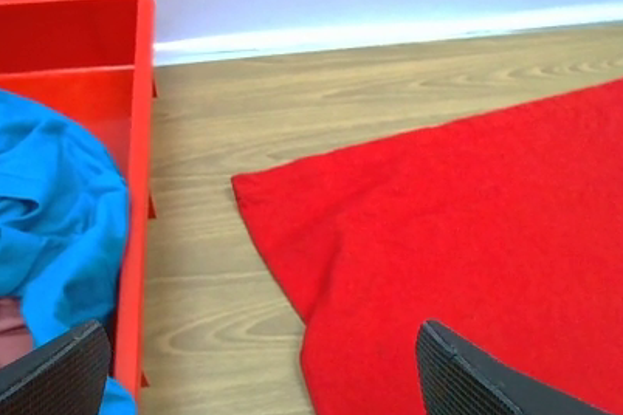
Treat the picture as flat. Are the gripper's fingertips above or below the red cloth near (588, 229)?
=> In the picture, the gripper's fingertips are below the red cloth near (588, 229).
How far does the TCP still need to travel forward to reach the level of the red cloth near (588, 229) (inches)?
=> Looks like 10in.
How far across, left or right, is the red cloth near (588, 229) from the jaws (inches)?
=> It's 10in to the right.
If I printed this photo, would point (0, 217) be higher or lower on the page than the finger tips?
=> Point (0, 217) is higher in the photo.
